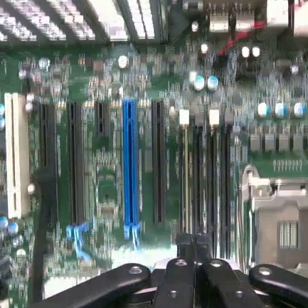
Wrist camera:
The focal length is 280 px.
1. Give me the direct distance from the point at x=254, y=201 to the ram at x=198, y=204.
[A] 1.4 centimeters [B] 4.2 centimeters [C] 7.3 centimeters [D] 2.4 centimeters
[B] 4.2 centimeters
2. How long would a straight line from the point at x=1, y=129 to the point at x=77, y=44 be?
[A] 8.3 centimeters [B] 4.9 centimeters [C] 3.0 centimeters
[A] 8.3 centimeters
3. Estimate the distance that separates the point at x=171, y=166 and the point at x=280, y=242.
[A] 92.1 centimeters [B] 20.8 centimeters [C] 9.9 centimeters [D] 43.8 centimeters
[C] 9.9 centimeters
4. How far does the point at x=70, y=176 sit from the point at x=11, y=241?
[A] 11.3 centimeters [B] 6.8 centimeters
[B] 6.8 centimeters
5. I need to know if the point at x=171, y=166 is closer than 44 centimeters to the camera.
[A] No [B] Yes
[B] Yes
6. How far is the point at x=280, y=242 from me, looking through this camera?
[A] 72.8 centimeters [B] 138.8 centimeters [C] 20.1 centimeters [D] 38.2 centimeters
[C] 20.1 centimeters
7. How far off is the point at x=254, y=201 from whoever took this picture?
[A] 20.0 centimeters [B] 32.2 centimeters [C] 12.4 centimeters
[A] 20.0 centimeters
